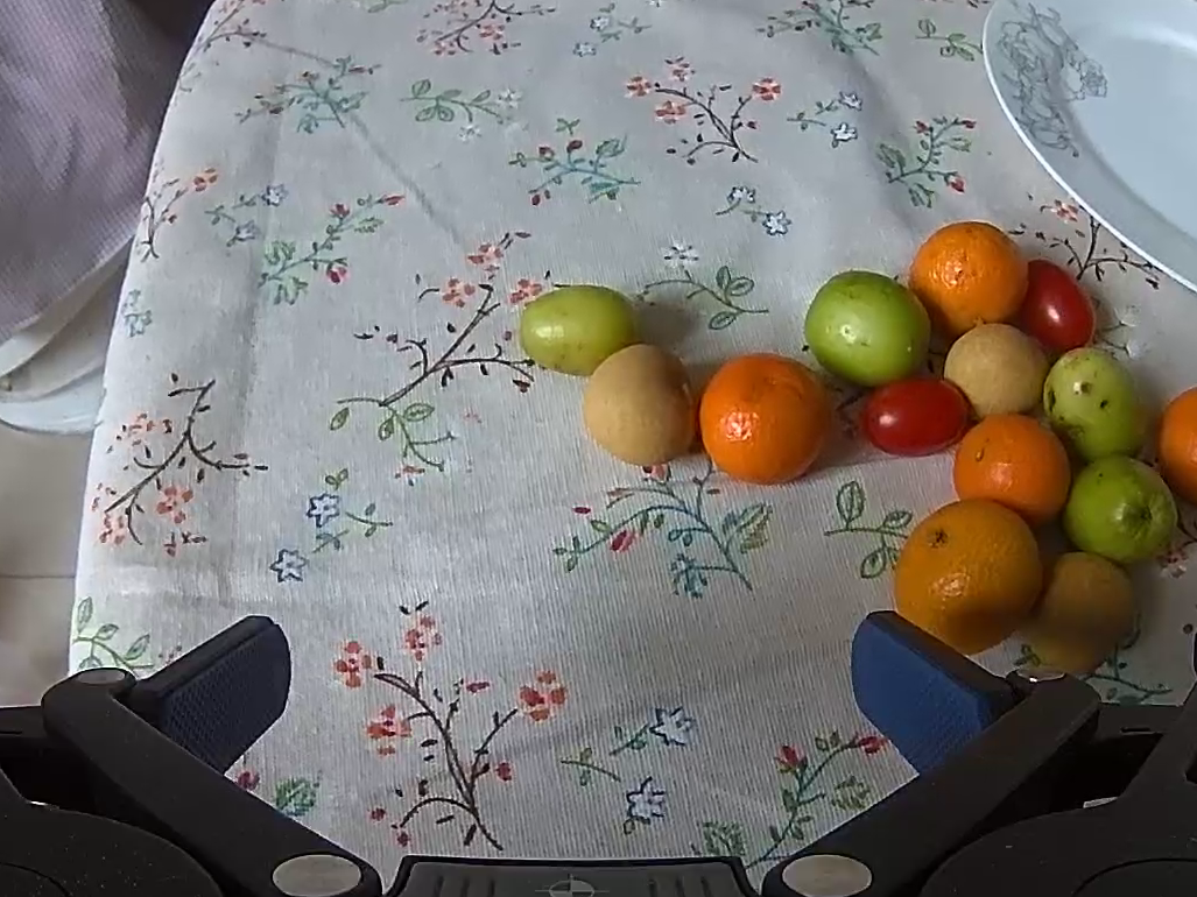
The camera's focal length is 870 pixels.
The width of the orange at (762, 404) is 1.3 in.
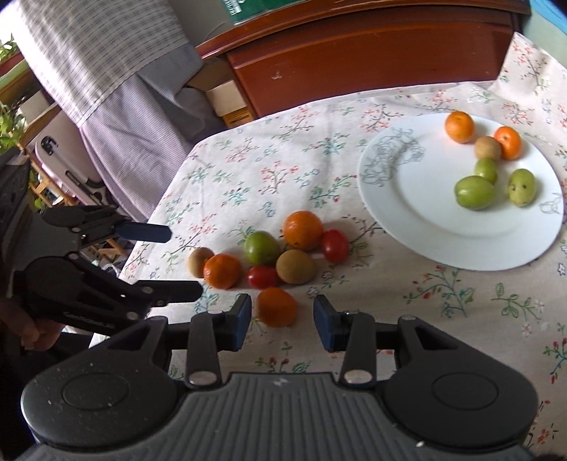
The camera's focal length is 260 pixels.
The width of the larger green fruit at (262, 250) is 1.2 in.
